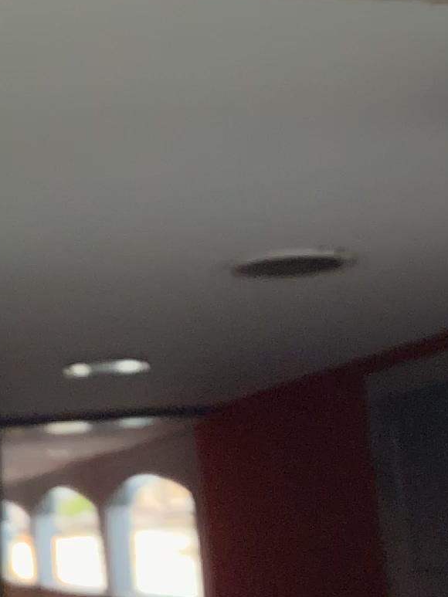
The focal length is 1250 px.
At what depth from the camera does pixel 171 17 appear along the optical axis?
1.77 m

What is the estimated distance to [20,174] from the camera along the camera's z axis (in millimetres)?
2502

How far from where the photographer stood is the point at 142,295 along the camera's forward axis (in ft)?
13.2

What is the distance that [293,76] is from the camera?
2.03 meters

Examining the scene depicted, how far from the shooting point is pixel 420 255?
12.0 ft

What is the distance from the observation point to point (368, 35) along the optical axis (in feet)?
6.18

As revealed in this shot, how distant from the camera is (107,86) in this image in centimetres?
203

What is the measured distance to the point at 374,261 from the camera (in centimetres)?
371
